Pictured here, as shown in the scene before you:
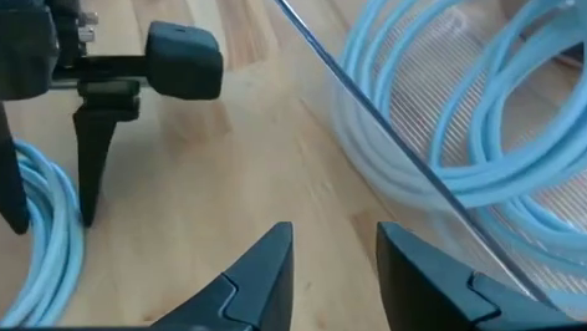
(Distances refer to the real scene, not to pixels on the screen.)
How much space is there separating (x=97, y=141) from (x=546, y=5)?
0.779 feet

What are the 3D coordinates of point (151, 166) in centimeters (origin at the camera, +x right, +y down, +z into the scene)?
(-8.9, 0.0, 25.5)

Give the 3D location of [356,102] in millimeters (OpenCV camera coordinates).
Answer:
(40, -40, 255)

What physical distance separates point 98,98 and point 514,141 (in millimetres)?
231

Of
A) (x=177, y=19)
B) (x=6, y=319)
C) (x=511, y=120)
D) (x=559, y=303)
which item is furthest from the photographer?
(x=177, y=19)

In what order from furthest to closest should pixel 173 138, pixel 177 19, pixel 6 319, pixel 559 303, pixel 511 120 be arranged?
pixel 177 19, pixel 173 138, pixel 511 120, pixel 6 319, pixel 559 303

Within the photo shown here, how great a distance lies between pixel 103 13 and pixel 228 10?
0.103m

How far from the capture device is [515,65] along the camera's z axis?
0.203 meters

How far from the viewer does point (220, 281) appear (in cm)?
7.1

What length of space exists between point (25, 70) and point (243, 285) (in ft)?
0.409

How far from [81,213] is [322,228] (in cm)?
13.8

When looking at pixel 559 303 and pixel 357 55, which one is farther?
pixel 357 55

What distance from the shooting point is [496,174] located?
0.176 m

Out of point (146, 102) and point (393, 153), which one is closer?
point (393, 153)

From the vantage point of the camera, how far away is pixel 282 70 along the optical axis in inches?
10.90

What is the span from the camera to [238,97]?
0.890 feet

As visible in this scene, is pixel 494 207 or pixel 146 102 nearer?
pixel 494 207

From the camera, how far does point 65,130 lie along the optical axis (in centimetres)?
27.7

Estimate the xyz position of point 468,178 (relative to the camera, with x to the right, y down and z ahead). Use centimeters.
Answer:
(8.0, 0.6, 18.3)

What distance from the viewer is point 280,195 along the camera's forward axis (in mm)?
234

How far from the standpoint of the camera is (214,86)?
0.697 feet

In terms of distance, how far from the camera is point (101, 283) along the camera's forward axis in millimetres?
223
